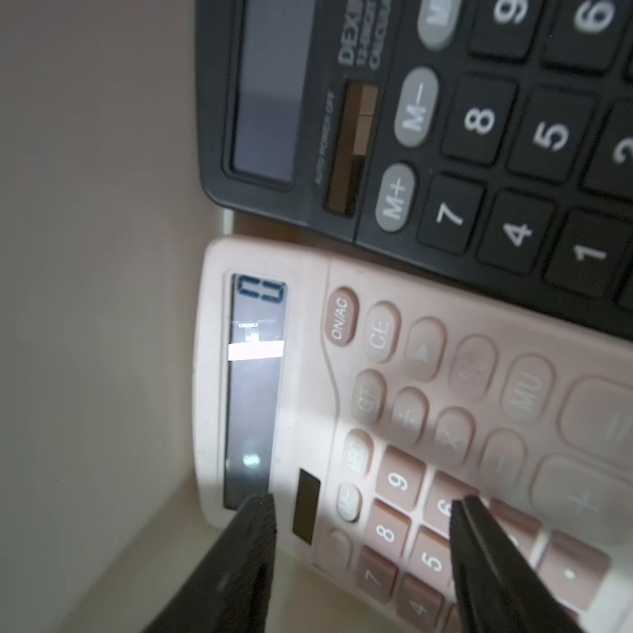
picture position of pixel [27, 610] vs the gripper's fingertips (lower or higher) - lower
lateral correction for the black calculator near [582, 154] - 0.05 m to the right
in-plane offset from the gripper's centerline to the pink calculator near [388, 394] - 0.00 m to the right and 0.02 m up
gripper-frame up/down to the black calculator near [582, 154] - 0.08 m up
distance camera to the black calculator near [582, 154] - 0.08 m
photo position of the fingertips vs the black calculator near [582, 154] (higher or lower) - lower
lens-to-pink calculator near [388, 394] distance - 0.11 m
